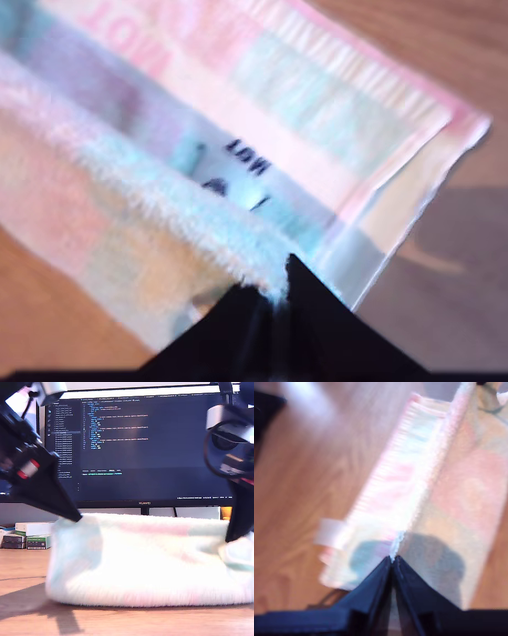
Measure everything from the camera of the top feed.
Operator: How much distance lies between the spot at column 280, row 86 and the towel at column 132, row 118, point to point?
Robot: 6.3 cm
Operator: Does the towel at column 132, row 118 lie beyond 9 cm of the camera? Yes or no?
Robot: yes
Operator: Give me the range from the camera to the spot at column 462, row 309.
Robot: 18.6 cm
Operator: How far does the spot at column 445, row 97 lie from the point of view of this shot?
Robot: 19.5 cm
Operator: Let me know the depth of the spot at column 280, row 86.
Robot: 20.4 cm
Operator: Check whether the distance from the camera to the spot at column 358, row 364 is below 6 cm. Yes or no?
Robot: no
